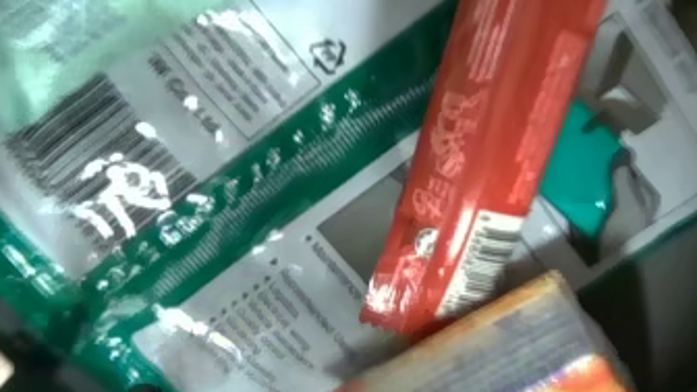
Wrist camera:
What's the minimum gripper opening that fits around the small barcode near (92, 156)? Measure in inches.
I'd put it at 1.3 in.
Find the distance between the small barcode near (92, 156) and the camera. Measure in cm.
It's about 15.9 cm away.
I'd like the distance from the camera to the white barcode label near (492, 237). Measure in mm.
The camera is 157 mm from the white barcode label near (492, 237).
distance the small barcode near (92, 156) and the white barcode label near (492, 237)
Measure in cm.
That's roughly 9.6 cm.
